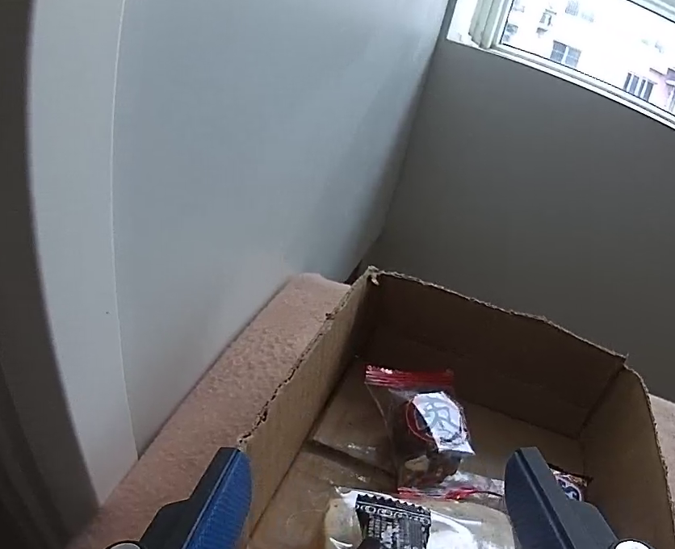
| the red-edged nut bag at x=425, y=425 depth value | 21.4cm |
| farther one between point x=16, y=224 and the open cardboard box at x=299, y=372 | the open cardboard box at x=299, y=372 |
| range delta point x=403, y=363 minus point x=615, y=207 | -36.4cm |
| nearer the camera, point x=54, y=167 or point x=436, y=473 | point x=54, y=167 |
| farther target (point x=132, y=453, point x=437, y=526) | point x=132, y=453 |
